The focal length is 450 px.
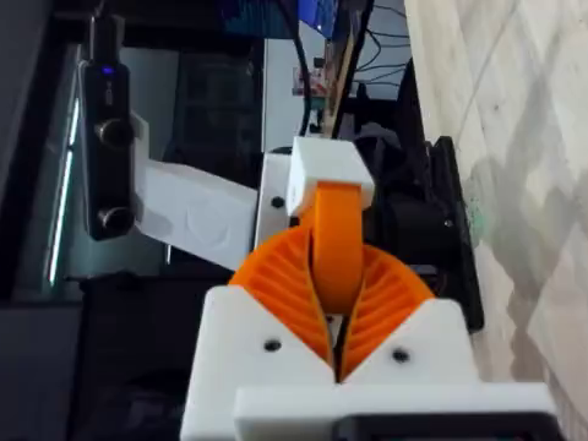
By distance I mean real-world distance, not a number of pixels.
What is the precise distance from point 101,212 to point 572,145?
12.16 inches

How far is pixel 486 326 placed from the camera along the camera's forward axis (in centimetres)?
37.3

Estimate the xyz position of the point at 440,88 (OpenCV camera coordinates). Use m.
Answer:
(0.162, -0.146, 0.482)

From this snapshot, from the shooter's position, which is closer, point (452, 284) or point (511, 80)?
point (511, 80)

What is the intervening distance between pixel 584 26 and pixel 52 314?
4.162 feet

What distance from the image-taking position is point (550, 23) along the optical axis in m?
0.29

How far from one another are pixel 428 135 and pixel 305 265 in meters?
0.40

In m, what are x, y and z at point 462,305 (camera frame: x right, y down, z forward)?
(0.151, 0.076, 0.389)

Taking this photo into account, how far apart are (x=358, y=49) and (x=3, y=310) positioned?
3.515ft

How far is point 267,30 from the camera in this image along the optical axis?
112.3 centimetres

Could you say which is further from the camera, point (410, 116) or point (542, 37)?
point (410, 116)

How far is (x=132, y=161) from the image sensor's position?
305 mm

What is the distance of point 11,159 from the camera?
154.7 cm

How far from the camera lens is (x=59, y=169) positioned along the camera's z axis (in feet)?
6.44

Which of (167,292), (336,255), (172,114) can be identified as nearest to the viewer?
(336,255)

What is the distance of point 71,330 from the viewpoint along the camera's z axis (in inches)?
46.69

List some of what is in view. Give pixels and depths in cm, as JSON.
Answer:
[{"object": "wedge", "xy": [338, 239], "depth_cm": 17.4}]

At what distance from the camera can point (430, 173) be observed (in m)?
0.47
